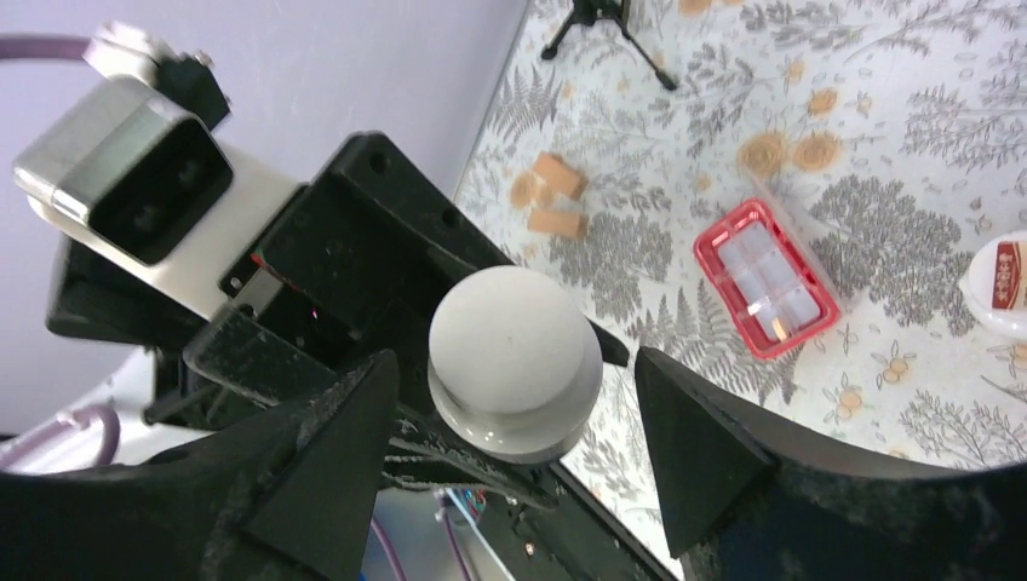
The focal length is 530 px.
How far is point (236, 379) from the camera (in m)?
0.159
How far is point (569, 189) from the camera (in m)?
0.556
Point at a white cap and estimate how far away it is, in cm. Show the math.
Location: (515, 357)
Edge pixels: (475, 445), (550, 280)
Size in pixels = √((550 − 475)² + (445 − 280)²) = 181 px
Real size ≈ 4.9 cm
Distance = focal length × real size ÷ size in pixels = 530 × 4.9 ÷ 181 = 14.3 cm
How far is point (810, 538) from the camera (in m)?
0.060
